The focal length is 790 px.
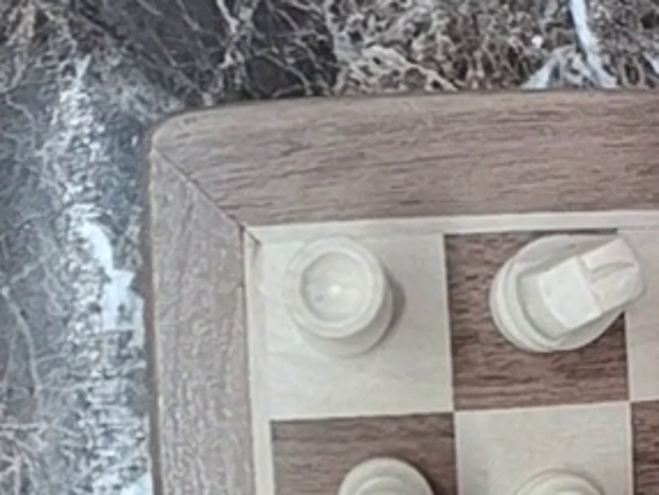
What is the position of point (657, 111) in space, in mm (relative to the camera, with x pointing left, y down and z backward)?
(-59, -25, -133)

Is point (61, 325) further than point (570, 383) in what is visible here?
Yes

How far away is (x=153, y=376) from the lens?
0.433 ft

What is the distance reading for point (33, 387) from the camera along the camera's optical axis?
157mm

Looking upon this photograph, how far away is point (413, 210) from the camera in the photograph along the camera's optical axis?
133mm

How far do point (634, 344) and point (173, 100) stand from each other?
104mm

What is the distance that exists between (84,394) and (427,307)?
0.245 ft

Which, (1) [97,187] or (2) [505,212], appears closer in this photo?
(2) [505,212]

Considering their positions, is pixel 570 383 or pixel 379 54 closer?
pixel 570 383

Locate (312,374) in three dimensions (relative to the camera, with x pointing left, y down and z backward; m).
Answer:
(0.003, 0.021, -0.130)

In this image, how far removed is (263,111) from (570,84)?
0.221ft

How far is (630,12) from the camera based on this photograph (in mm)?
162

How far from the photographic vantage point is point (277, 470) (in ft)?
0.42

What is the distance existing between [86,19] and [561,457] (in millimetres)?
135

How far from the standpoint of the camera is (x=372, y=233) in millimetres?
133

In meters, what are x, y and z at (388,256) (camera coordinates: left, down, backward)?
(-0.010, 0.002, -0.132)

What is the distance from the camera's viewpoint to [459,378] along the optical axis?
0.420ft

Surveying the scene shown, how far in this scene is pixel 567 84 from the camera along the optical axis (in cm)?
16.1

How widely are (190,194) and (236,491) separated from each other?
0.05 m

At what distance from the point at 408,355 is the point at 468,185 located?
0.03 m

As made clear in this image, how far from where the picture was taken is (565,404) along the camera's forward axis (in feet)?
0.41
